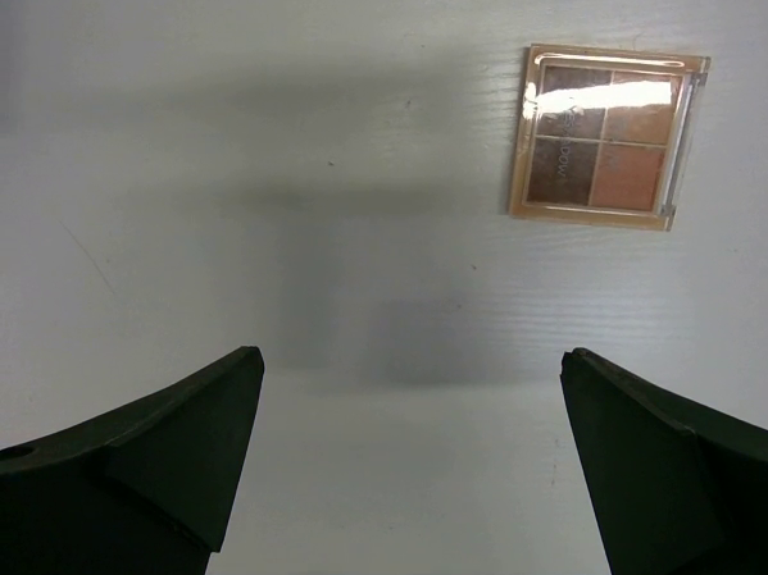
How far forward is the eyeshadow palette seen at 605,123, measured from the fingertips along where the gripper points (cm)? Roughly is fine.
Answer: 10 cm.
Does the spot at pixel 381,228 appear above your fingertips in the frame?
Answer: Yes.
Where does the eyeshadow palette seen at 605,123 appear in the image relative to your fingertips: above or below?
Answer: Above.
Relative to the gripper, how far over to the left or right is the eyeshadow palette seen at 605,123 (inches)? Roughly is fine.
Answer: 3 in right.
